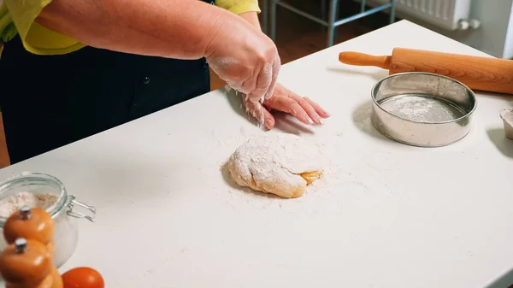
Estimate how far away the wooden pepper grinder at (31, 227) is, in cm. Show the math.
Endpoints: (3, 230), (54, 230)
Actual span ≈ 4.4 cm
Span in pixels = 54 − 3 = 51 px
Focal length ≈ 520 px
Distance from the camera = focal length × actual span / span in pixels = 520 × 4.4 / 51 = 44.9 cm
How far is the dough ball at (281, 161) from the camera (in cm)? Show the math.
Endpoints: (227, 164), (323, 164)
Actual span ≈ 15.4 cm
Span in pixels = 323 − 227 = 96 px
Distance from the camera = focal length × actual span / span in pixels = 520 × 15.4 / 96 = 83.4 cm
